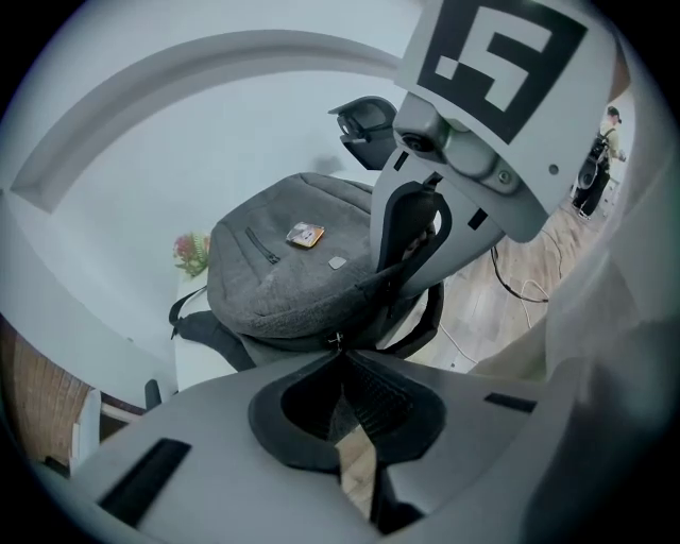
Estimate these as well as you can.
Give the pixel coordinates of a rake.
not found
Is there a small plant in this image?
yes
quick check: the surface at (207,207) or the surface at (301,321) closer to cam?
surface at (301,321)
